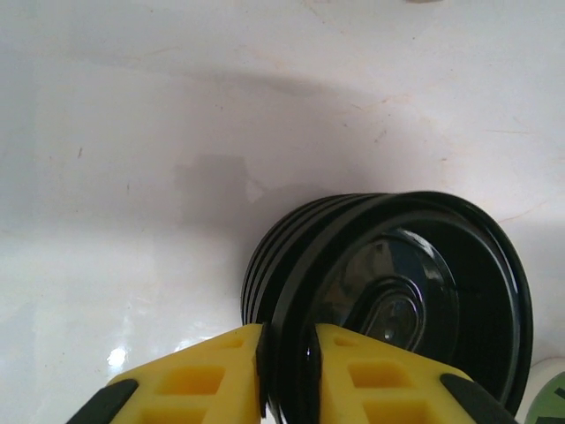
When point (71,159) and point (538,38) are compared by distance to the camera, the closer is point (71,159).
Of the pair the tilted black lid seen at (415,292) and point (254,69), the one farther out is point (254,69).
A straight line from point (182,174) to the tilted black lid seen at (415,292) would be 10.2 centimetres long.
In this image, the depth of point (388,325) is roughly 11.9 centimetres.
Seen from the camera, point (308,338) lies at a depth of 8.5 centimetres.
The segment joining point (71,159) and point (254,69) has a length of 8.3 centimetres.
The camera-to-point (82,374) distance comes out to 14.5 centimetres.
